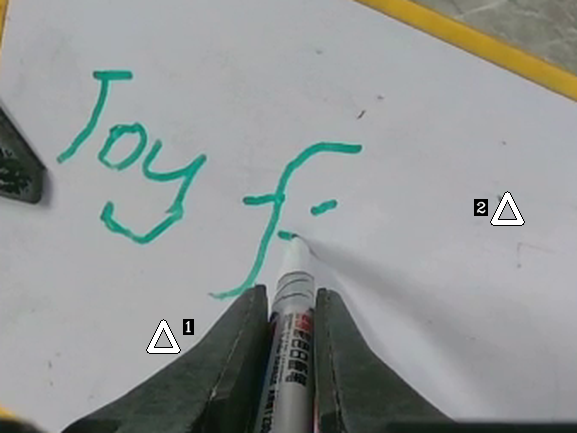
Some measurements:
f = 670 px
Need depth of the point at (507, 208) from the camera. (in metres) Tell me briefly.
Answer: About 0.183 metres from the camera.
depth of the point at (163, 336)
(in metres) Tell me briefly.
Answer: The camera is 0.234 metres from the point at (163, 336).
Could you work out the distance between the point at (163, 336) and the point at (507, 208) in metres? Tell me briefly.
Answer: The distance is about 0.123 metres.
